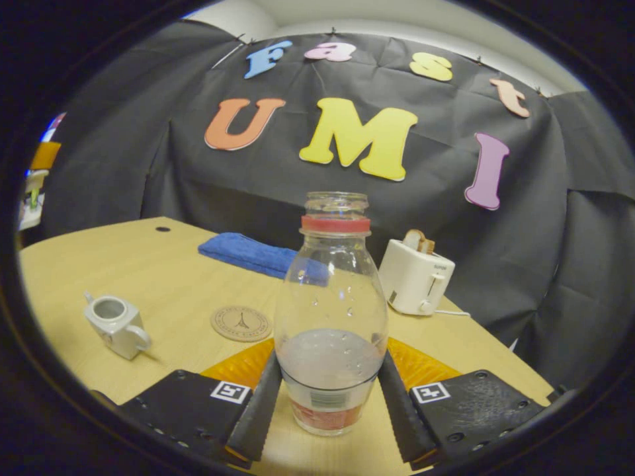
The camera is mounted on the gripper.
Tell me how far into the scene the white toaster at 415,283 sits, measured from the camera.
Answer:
420 mm
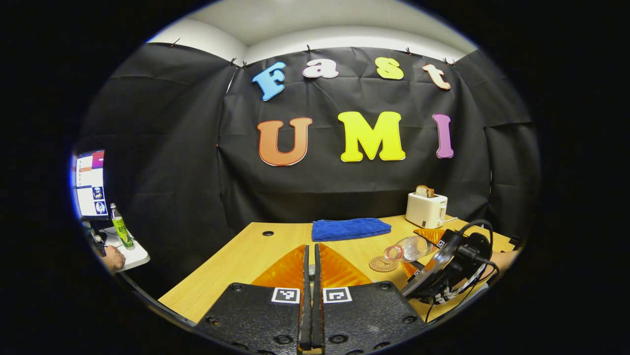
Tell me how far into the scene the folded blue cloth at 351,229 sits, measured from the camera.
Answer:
589 mm
